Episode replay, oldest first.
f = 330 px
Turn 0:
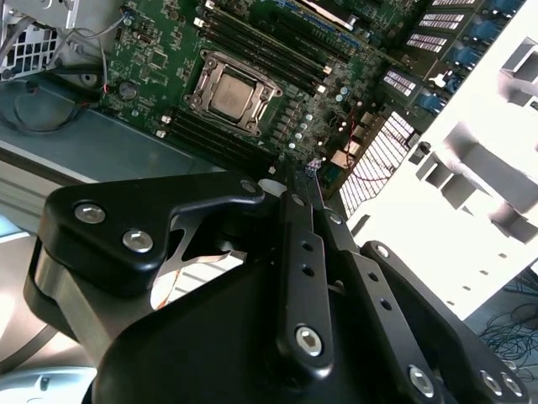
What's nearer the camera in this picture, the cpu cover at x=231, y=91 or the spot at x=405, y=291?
the spot at x=405, y=291
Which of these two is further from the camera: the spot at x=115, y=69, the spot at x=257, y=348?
the spot at x=115, y=69
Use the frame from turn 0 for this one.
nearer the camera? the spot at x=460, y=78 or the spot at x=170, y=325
the spot at x=170, y=325
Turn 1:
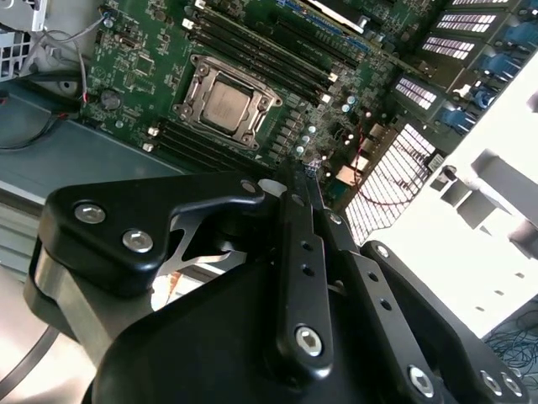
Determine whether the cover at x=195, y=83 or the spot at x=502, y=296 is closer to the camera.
the cover at x=195, y=83
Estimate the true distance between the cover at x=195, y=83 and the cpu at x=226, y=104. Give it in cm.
roughly 3.7 cm
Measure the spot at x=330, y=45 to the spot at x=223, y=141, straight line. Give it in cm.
roughly 15.0 cm
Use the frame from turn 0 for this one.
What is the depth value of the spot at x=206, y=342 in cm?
roughly 6.2 cm
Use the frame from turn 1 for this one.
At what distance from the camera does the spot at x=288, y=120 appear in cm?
roughly 35.6 cm
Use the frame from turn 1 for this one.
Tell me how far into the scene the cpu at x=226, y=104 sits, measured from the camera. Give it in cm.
roughly 34.9 cm
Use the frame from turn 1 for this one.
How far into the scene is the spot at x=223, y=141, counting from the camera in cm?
roughly 37.7 cm
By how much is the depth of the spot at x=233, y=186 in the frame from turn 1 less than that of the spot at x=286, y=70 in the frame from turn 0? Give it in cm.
26.9 cm
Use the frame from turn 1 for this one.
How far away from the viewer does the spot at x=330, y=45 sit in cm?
roughly 32.3 cm
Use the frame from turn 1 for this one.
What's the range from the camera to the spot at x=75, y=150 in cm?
roughly 32.8 cm
